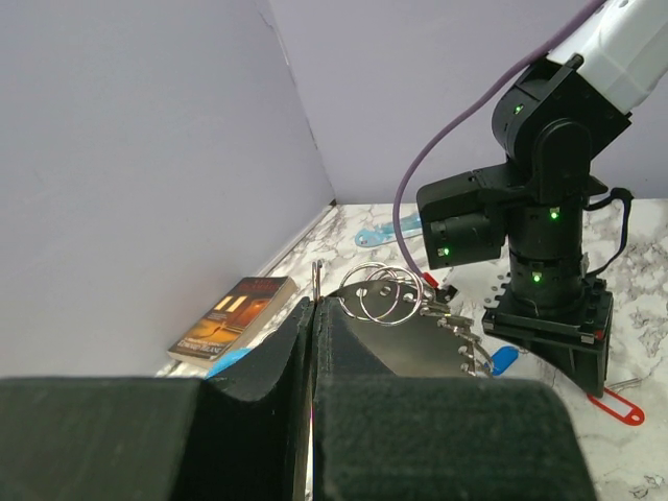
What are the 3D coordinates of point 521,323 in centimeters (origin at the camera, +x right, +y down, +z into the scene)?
(16.1, 5.9, 35.6)

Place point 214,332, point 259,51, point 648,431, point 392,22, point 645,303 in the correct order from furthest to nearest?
point 259,51
point 392,22
point 214,332
point 645,303
point 648,431

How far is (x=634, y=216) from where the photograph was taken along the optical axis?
60.6 centimetres

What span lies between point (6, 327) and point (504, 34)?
0.809 meters

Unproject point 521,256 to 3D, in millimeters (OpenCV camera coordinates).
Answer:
(150, 0, 334)

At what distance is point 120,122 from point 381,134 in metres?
0.489

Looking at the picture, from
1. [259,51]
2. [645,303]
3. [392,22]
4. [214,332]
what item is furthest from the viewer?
[259,51]

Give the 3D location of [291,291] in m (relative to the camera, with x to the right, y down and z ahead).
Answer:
(-0.079, 0.061, 0.706)

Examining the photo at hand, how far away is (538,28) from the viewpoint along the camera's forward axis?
0.616 metres

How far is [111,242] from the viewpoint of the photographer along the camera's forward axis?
0.582 metres

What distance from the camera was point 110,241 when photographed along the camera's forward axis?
581 mm

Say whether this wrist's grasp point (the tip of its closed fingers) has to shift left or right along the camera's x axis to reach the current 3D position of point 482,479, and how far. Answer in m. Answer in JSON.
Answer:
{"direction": "right", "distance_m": 0.018}

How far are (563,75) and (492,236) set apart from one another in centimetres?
11.9

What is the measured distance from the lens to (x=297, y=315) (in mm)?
123

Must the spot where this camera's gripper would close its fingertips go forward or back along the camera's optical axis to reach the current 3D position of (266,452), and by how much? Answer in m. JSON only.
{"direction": "back", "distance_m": 0.095}

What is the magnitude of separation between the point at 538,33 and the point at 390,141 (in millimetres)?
321

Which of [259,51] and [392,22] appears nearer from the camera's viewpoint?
[392,22]

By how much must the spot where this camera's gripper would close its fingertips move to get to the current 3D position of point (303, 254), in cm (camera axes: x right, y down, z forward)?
(-6.2, -2.2, 66.8)

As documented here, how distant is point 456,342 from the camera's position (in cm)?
16.4

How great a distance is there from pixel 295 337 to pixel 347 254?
2.178 feet

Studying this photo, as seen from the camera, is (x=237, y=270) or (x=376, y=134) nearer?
(x=237, y=270)

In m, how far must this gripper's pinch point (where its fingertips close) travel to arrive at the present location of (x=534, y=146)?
0.211

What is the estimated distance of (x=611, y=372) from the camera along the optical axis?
412mm

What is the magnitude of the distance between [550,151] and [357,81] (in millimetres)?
618

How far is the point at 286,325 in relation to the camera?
11.4 centimetres

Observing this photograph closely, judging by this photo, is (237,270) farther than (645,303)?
Yes

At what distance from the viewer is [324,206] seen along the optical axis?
98.6 centimetres
